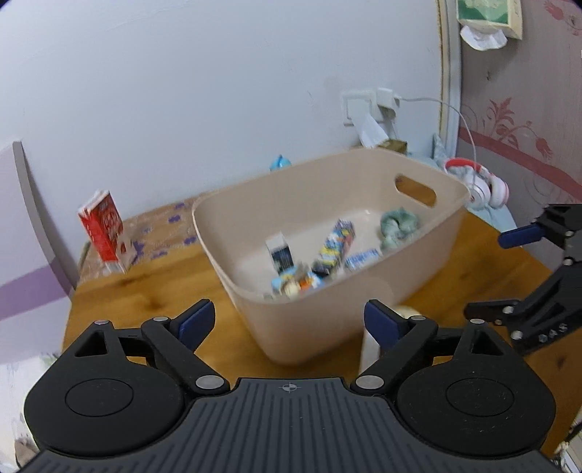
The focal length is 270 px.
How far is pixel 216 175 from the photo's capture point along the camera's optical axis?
60.0 cm

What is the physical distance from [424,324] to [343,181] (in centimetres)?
34.3

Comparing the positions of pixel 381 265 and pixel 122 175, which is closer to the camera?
pixel 381 265

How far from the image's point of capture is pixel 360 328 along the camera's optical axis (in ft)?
0.86

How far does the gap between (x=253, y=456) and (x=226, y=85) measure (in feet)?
1.96

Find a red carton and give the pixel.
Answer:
(104,229)

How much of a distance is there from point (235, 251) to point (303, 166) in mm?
150

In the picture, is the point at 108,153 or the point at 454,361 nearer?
the point at 454,361

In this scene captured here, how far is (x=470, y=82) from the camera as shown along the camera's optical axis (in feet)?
1.92

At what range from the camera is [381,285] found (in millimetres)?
223

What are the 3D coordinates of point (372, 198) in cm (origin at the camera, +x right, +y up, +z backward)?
(13.7, 6.5, -43.1)

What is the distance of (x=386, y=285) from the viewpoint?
0.23 meters

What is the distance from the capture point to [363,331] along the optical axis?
0.898ft

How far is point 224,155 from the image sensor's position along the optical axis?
58.1 cm

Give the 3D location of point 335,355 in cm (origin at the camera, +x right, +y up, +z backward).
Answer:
(4.6, -12.0, -25.6)

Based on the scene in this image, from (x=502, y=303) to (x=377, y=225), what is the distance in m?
0.26

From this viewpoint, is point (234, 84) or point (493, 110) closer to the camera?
point (234, 84)

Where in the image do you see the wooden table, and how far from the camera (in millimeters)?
(146, 302), 338 millimeters

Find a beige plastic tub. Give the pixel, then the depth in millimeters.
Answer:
(291, 328), 196 millimeters

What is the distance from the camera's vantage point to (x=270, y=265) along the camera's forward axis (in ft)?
1.23
